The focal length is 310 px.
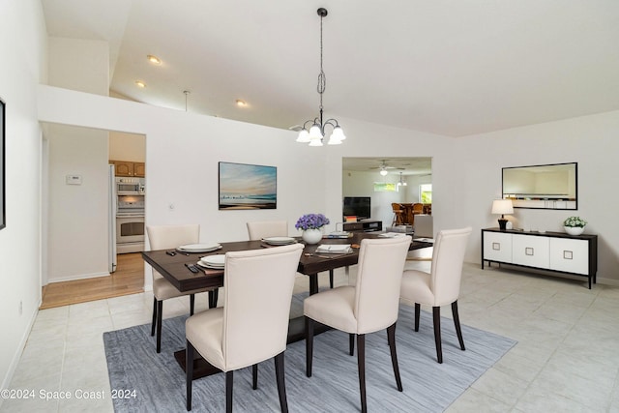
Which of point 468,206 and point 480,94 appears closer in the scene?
point 480,94

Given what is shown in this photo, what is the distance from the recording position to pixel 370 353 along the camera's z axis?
7.56ft

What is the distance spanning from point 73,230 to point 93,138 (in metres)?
1.35

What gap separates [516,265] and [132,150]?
25.5 feet

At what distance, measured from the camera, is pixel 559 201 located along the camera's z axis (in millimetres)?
4570

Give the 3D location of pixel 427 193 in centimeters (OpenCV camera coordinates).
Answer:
(508, -54, 1325)

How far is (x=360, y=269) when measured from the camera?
1.73 metres

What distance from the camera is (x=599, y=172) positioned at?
4172mm

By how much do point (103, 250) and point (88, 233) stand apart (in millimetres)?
315

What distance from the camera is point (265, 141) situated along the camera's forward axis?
4.98 meters

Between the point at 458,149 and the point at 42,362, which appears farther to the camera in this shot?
the point at 458,149

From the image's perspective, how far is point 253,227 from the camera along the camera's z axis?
323 centimetres

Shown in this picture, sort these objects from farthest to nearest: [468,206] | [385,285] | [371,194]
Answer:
[371,194], [468,206], [385,285]

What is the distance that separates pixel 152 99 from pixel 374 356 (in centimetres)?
674

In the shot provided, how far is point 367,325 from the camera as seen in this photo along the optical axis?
179cm

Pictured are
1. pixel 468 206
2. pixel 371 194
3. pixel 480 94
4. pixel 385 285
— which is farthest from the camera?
pixel 371 194

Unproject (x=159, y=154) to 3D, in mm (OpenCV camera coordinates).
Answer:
(-1935, -672, 3941)

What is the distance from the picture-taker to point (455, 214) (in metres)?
5.62

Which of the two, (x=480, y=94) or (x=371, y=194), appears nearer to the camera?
(x=480, y=94)

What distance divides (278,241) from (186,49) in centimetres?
320

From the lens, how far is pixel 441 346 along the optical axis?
2.29 metres

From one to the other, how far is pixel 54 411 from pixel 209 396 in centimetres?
81

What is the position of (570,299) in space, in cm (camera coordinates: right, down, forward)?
(302, 107, 354)
